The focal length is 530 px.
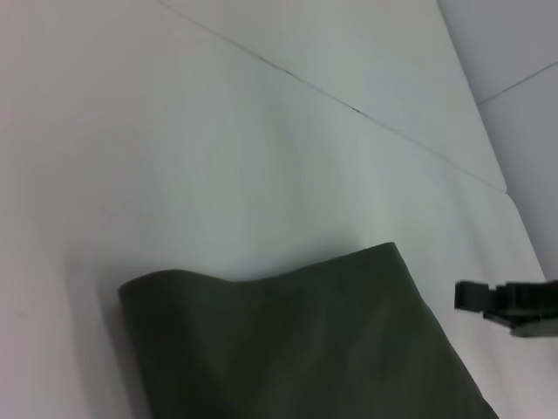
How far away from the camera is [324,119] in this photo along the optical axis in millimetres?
492

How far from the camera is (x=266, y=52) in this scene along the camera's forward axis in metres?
0.459

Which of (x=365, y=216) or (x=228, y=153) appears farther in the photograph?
(x=365, y=216)

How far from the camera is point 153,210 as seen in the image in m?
0.292

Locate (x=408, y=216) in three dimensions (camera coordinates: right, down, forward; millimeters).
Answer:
(138, 3, 544)

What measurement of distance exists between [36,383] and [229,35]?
0.305 m

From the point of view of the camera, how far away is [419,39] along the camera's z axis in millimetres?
856

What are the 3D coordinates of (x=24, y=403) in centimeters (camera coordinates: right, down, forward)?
(-9.5, 7.3, 20.5)

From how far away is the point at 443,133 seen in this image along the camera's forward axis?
29.54 inches

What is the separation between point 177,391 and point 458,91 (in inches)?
32.20

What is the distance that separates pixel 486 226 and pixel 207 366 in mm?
584

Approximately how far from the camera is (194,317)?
0.782 feet

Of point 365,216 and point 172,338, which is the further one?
point 365,216

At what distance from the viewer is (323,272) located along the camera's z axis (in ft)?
1.083

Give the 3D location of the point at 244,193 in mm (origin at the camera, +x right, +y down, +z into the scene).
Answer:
(-20, -13, 358)

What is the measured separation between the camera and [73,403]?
0.219 meters

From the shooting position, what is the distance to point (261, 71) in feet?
1.445

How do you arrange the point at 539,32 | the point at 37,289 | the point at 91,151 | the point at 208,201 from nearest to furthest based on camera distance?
the point at 37,289 → the point at 91,151 → the point at 208,201 → the point at 539,32

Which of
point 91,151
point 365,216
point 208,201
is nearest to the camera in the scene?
point 91,151

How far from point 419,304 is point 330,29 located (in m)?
0.350

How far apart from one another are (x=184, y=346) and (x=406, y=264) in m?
0.312

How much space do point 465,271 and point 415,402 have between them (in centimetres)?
30.6

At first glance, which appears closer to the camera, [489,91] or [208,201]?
[208,201]
